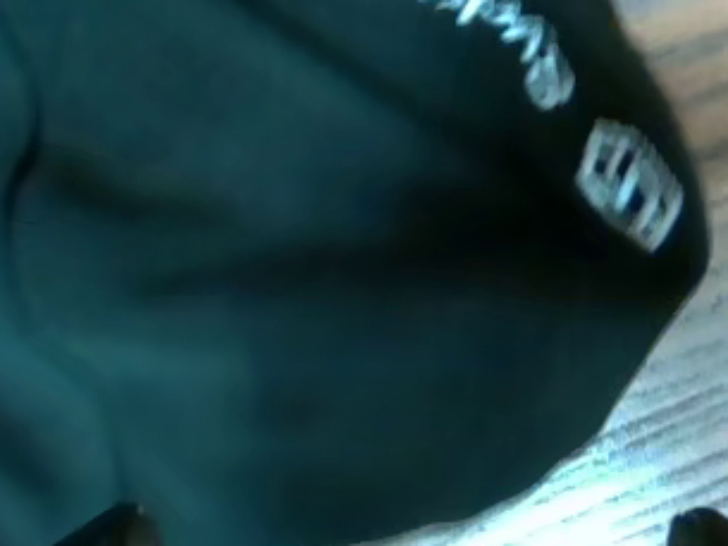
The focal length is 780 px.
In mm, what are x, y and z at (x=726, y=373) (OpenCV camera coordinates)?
(66, 18, 137)

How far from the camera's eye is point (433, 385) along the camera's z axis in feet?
0.479

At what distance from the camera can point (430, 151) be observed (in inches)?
5.33

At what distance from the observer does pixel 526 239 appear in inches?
5.35

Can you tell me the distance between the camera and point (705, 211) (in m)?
0.130

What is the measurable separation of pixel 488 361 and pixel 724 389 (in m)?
0.044

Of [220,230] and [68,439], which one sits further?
[68,439]

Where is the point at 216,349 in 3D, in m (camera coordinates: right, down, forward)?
(-0.029, 0.015, 0.155)

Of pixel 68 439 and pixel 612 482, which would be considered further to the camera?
pixel 68 439

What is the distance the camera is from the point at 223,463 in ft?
0.539

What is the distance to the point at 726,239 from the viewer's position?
0.130m

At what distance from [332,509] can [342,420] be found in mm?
22

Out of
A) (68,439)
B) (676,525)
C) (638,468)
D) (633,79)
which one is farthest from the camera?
(68,439)

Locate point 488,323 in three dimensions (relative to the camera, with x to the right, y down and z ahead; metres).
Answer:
(0.023, 0.009, 0.140)

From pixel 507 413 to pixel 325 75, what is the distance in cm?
7.1

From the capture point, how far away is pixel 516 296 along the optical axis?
0.451ft

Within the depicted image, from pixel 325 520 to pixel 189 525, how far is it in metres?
0.031

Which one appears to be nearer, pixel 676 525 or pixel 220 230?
pixel 676 525

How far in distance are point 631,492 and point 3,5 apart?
15.1cm

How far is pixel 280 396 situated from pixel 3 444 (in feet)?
0.225

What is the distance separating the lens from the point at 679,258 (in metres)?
0.131

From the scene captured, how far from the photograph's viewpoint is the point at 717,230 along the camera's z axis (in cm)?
13.0

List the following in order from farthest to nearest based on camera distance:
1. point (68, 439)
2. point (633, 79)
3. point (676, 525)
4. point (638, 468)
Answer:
point (68, 439), point (638, 468), point (633, 79), point (676, 525)
